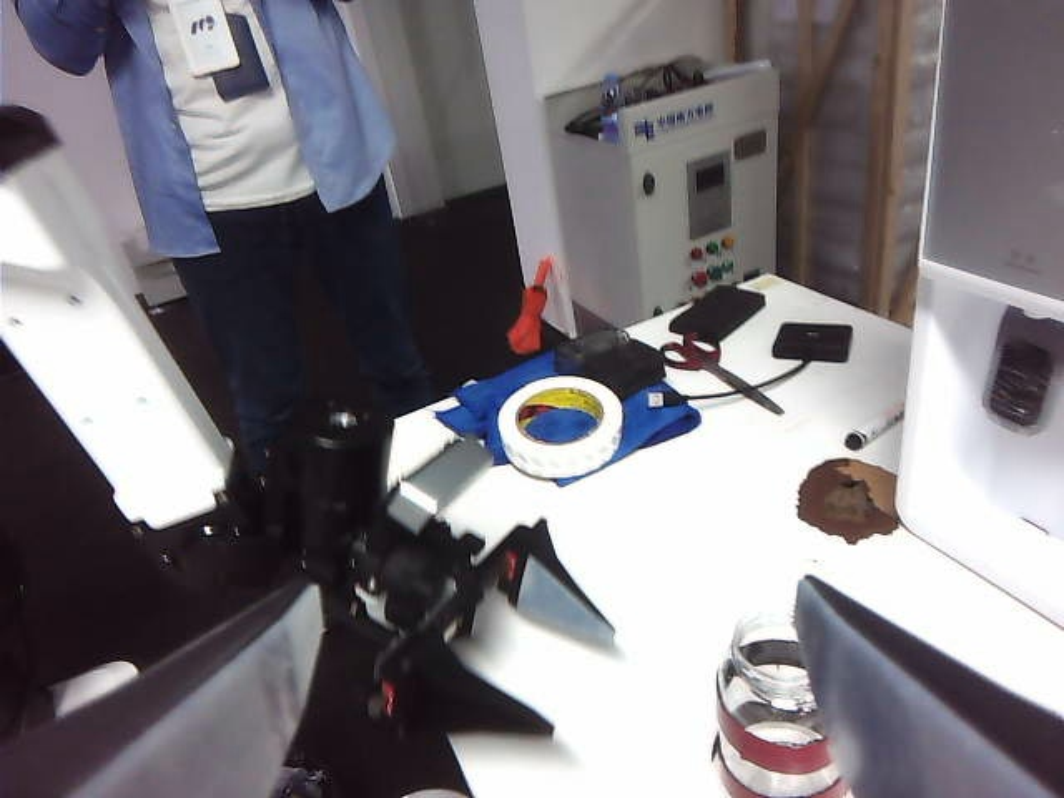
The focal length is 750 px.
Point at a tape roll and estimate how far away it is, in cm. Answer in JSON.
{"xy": [541, 458], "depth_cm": 68.5}
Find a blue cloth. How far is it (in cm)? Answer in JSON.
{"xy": [649, 424], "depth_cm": 71.7}
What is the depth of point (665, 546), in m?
0.604
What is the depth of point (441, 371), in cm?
264.4
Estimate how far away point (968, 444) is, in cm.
53.2
